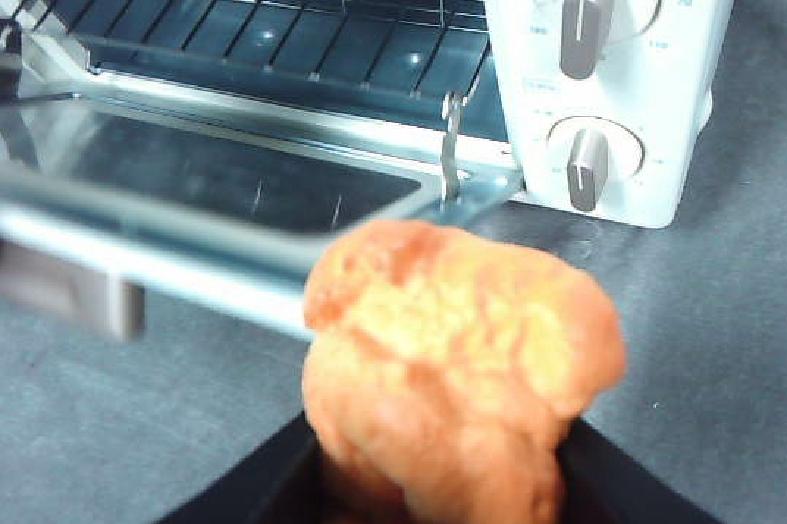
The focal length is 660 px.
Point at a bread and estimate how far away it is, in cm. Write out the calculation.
Position in the image: (458, 376)
Edges: (402, 517), (492, 242)
Apparent span = √((492 - 402)² + (517 - 242)²) = 289 px
Real span ≈ 4.0 cm
Distance from the camera = focal length × real span / apparent span = 660 × 4.0 / 289 = 9.1 cm
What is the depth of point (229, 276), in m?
0.187
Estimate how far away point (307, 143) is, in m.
0.351
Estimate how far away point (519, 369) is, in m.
0.088
